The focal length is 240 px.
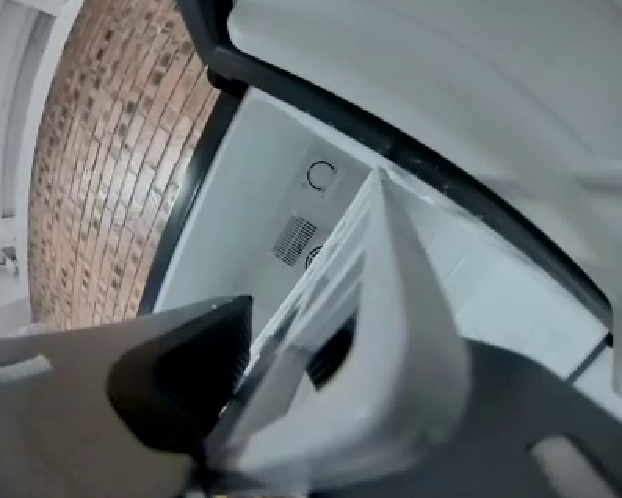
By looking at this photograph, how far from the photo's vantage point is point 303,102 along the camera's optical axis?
96 millimetres

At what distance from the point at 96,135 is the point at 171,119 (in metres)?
0.38

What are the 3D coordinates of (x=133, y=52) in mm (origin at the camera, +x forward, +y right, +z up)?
(444, -554, 587)

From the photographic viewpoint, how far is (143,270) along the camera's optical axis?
2.275ft

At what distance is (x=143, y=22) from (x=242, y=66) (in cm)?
83.3

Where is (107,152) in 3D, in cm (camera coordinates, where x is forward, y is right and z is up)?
(57.6, -68.5, 28.8)

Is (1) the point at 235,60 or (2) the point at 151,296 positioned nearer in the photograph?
(1) the point at 235,60

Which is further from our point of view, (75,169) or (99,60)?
(75,169)

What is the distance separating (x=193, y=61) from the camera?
1.448 feet

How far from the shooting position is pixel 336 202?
37.0 centimetres

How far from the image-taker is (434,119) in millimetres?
63

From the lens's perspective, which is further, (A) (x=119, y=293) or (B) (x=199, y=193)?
(A) (x=119, y=293)

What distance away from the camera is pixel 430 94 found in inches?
2.38

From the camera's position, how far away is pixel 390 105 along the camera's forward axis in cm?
6.5

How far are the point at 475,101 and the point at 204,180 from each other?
0.600 feet

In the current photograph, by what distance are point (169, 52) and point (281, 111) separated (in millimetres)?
611

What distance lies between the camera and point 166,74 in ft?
1.51

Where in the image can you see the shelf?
(390, 332)
